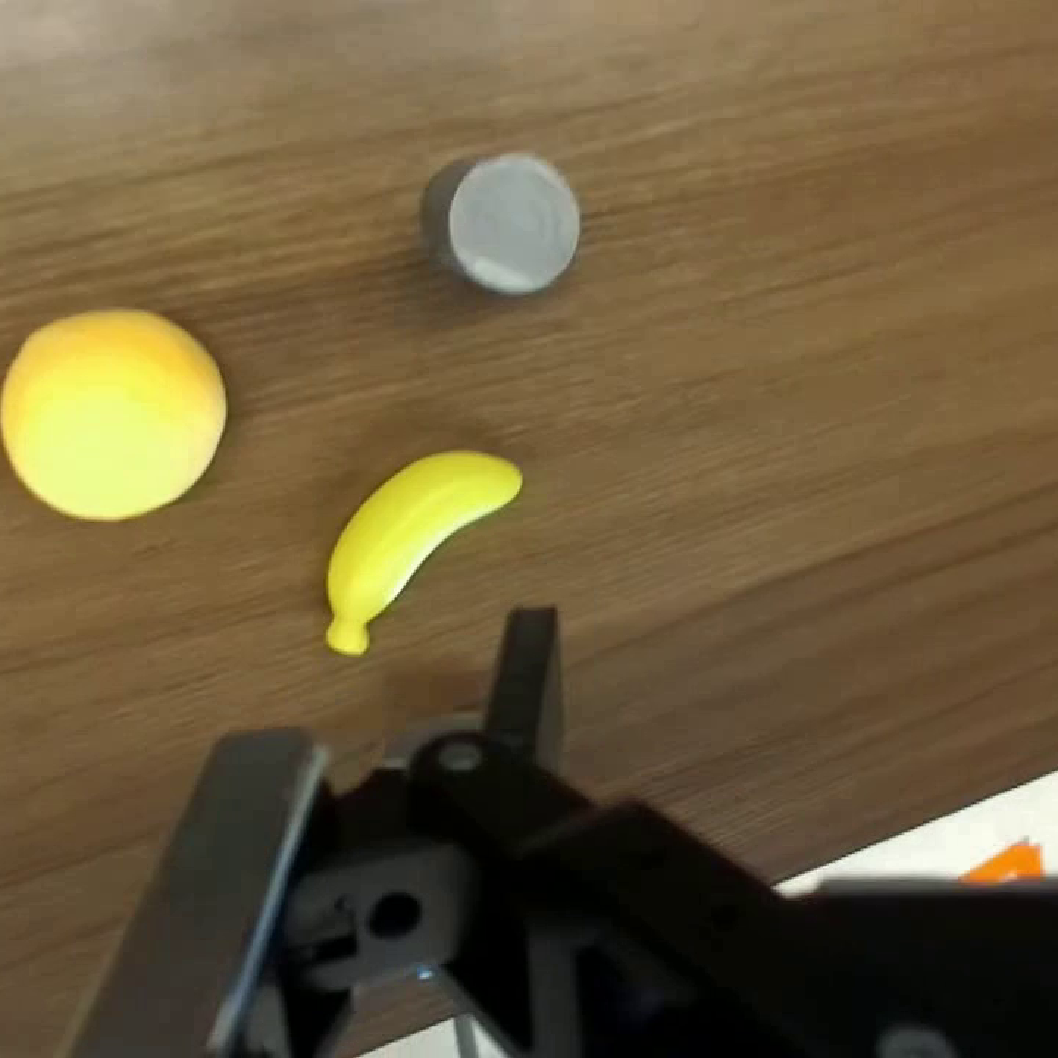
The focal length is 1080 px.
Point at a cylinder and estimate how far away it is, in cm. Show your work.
Position in the image: (515, 225)
Edges: (501, 155), (501, 293)
Size in the image = 293 - 155 = 138 px
Physical size ~ 4.2 cm
Distance from the camera = focal length * physical size / size in the image = 1080 * 4.2 / 138 = 32.9 cm
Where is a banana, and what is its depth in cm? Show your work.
Position in the image: (394, 537)
Edges: (331, 611), (485, 452)
Size in the image = sqrt((485 - 331)**2 + (611 - 452)**2) = 221 px
Physical size ~ 8.4 cm
Distance from the camera = focal length * physical size / size in the image = 1080 * 8.4 / 221 = 41.0 cm
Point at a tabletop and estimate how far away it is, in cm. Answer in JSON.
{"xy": [841, 366], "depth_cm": 45.9}
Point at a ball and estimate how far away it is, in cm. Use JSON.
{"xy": [115, 413], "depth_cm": 32.9}
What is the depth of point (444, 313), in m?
0.40
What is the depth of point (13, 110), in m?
0.34
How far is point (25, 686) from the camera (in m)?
0.40
